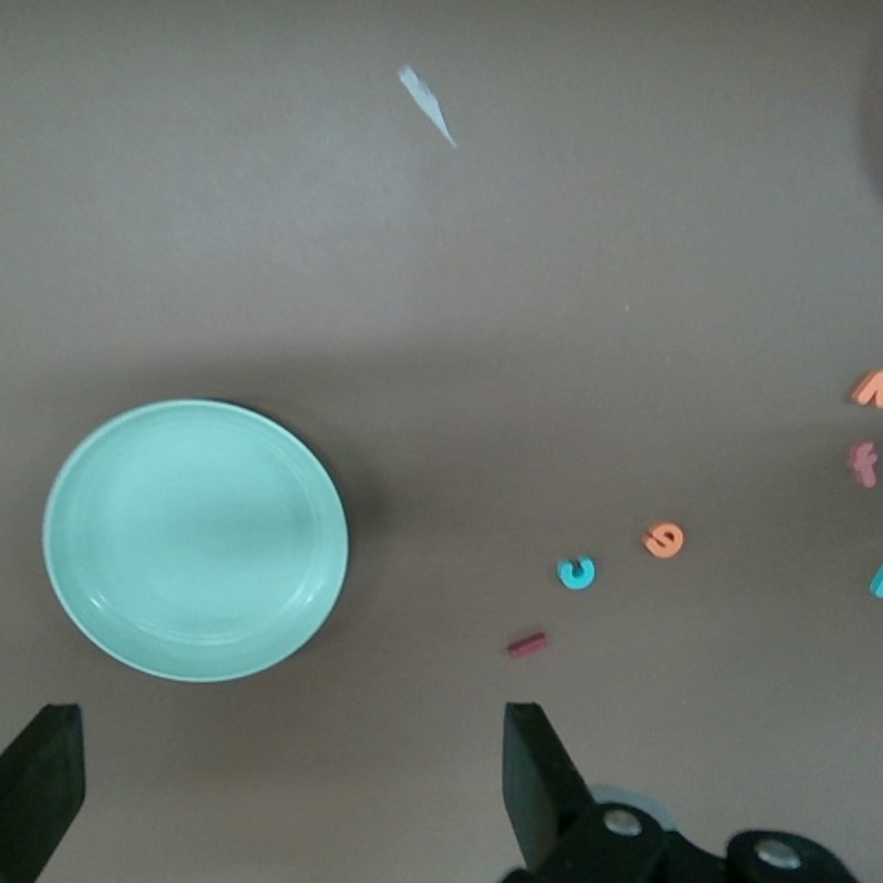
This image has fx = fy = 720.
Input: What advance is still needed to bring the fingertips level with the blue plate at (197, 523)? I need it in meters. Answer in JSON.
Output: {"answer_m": 0.32}
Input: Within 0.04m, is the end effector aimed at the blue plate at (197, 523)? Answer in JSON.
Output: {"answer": false}
